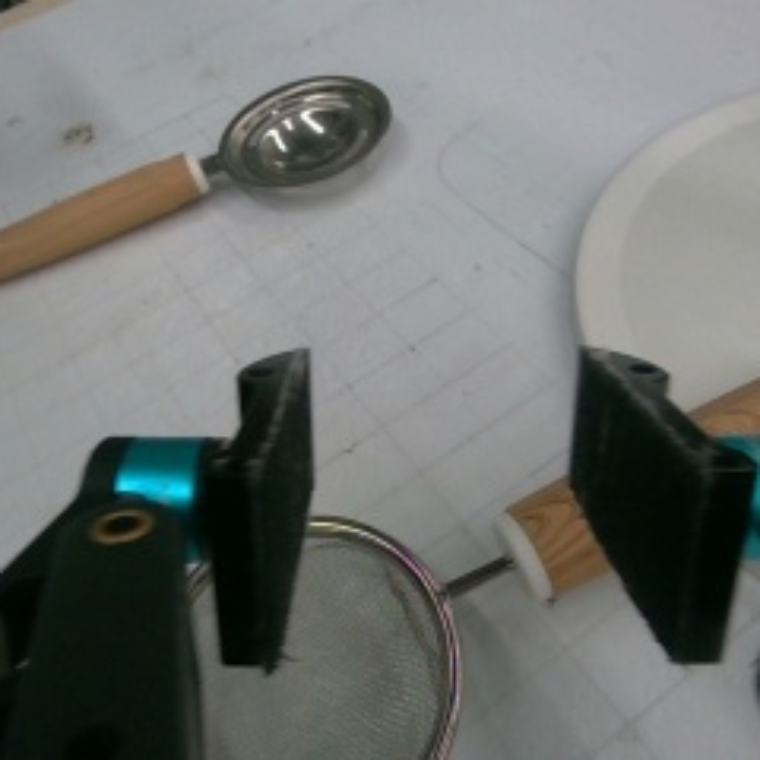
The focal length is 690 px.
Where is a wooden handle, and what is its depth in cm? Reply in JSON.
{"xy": [156, 188], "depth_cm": 27.2}
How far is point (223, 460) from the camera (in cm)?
7.6
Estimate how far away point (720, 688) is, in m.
0.146
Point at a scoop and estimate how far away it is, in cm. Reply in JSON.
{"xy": [311, 128], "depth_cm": 28.7}
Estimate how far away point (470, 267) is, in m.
0.236
